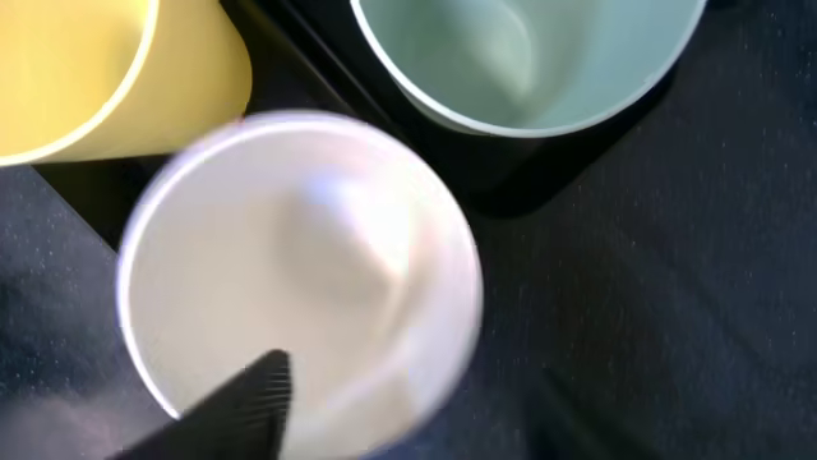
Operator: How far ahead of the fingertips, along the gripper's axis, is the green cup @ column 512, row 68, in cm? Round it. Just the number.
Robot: 11
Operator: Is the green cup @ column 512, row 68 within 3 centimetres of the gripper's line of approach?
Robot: No.
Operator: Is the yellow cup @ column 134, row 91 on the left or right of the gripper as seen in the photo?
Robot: left
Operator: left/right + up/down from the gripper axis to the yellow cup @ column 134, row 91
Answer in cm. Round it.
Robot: 5 to the left / 6 up
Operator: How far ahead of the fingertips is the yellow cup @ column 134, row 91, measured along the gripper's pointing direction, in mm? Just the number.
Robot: 9
